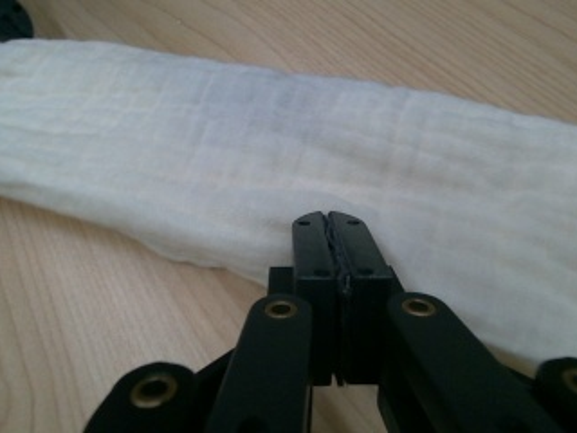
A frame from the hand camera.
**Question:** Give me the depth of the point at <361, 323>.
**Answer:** 7.2 cm

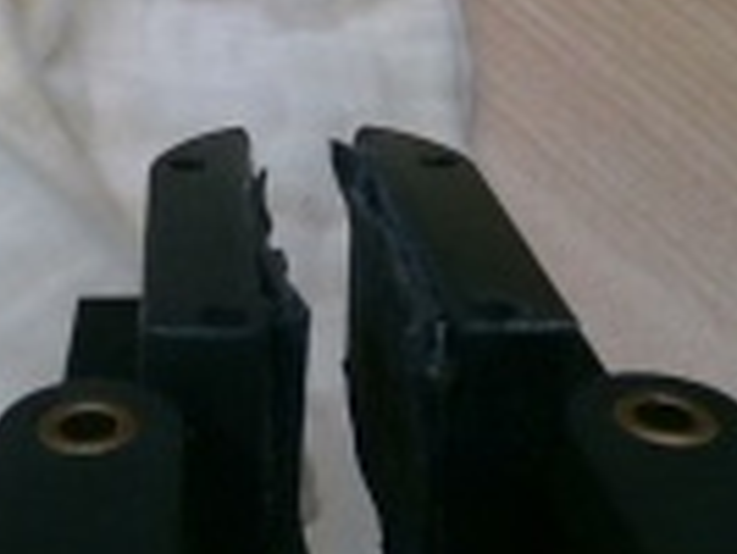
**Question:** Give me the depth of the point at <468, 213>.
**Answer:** 8.8 cm

